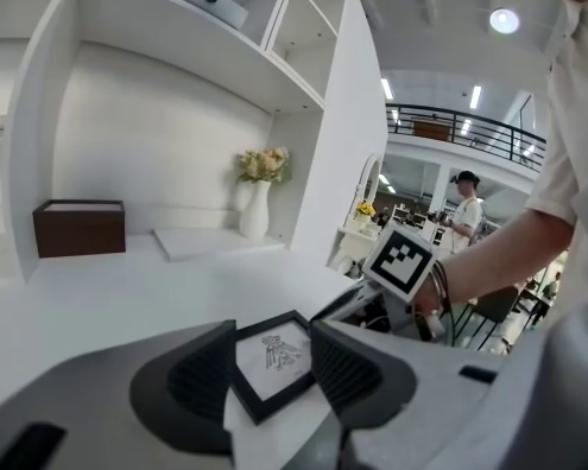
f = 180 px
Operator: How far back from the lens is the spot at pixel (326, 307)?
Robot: 10.5 inches, roughly.
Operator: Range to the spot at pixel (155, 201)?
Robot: 17.2 inches, roughly.
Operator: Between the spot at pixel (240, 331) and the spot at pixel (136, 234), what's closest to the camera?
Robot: The spot at pixel (240, 331), by the look of it.
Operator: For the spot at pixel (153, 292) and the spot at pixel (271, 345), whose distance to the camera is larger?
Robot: That's the spot at pixel (153, 292).
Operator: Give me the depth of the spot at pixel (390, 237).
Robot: Roughly 7.3 inches.
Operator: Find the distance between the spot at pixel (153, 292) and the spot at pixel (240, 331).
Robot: Looks like 6.6 inches.
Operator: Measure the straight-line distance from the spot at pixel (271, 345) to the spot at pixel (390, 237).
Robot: Straight line: 7.7 inches.
